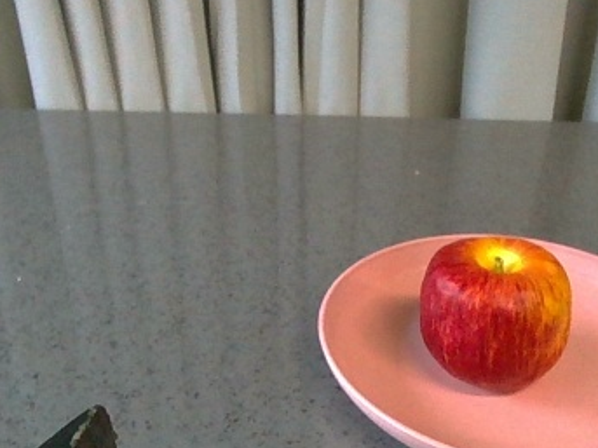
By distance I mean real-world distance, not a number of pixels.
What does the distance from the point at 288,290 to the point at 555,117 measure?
1.496 feet

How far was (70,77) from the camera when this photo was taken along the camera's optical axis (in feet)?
2.45

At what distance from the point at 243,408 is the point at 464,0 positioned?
53.0 centimetres

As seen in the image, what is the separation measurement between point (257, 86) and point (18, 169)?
0.25 metres

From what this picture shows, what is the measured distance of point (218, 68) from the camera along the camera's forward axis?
72.4cm

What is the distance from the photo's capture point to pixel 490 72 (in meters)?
0.71

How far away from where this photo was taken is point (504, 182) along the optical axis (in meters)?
0.59

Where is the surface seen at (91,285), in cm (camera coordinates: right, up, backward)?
(-12.8, -3.8, -43.4)

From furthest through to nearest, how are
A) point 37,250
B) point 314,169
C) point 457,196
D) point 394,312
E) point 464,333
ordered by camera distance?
point 314,169
point 457,196
point 37,250
point 394,312
point 464,333

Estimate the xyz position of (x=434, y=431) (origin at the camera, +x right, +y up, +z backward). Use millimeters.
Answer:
(60, -91, -299)

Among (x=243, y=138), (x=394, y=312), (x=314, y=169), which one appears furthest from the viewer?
(x=243, y=138)

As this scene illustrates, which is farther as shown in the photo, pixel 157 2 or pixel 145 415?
pixel 157 2

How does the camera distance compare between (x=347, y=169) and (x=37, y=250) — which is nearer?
(x=37, y=250)

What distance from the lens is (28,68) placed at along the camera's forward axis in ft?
2.46

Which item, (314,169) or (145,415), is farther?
(314,169)

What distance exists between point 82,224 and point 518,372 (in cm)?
33.6

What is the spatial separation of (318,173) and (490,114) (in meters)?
0.23

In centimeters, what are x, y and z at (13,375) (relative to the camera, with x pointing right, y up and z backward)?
(-14.4, -7.7, -35.3)

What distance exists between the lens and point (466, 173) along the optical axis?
60.3cm

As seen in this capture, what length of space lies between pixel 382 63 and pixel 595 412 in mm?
463

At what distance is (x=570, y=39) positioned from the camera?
70.5 centimetres

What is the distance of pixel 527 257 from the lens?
313 millimetres

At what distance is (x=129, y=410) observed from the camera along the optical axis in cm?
32.7
